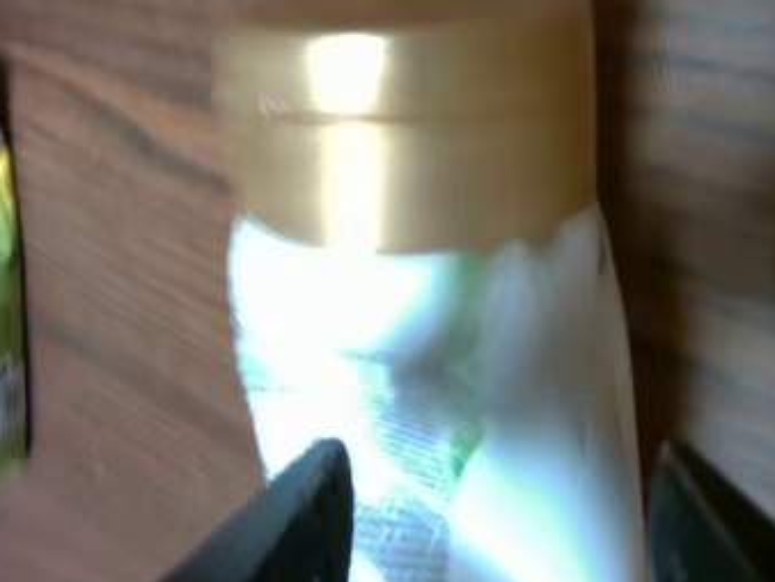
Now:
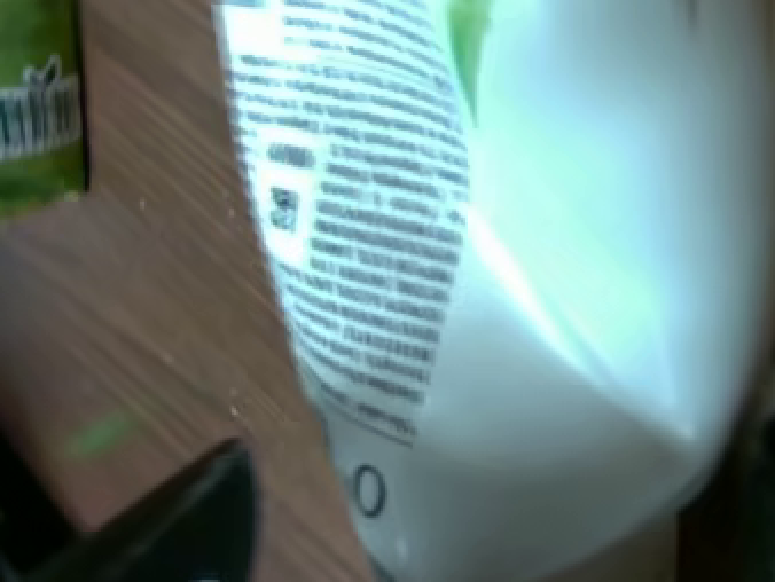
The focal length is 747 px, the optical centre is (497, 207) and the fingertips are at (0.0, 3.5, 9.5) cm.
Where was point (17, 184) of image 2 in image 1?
out of view
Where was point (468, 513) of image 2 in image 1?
out of view
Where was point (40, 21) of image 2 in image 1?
out of view
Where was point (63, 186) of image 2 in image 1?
[6, 460]
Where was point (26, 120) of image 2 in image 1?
out of view
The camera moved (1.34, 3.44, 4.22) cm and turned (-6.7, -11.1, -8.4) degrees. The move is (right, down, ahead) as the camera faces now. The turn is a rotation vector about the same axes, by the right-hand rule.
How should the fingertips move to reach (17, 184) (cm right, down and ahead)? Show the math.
Same point in image 1: out of view, so can't triangulate
Depth ≈ 18.8 cm
Right of the camera = (x − centre x) × depth ÷ focal length = (17 − 497) × 18.8 ÷ 747 = -12.1 cm
Down from the camera = (y − centre y) × depth ÷ focal length = (184 − 207) × 18.8 ÷ 747 = -0.6 cm
From the fingertips = (right, down, depth) − fingertips = (-12.1, -0.6, 18.8) − (0.0, 3.5, 9.5) = (-12.1, -4.1, 9.3) cm
Would the fingertips close on that exact spot? no
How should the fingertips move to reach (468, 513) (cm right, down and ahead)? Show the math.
Same point in image 1: out of view, so can't triangulate
Depth ≈ 7.3 cm
Right of the camera = (x − centre x) × depth ÷ focal length = (468 − 497) × 7.3 ÷ 747 = -0.3 cm
Down from the camera = (y − centre y) × depth ÷ focal length = (513 − 207) × 7.3 ÷ 747 = 3.0 cm
From the fingertips = (right, down, depth) − fingertips = (-0.3, 3.0, 7.3) − (0.0, 3.5, 9.5) = (-0.3, -0.5, -2.2) cm
Would the fingertips close on that exact spot? maybe
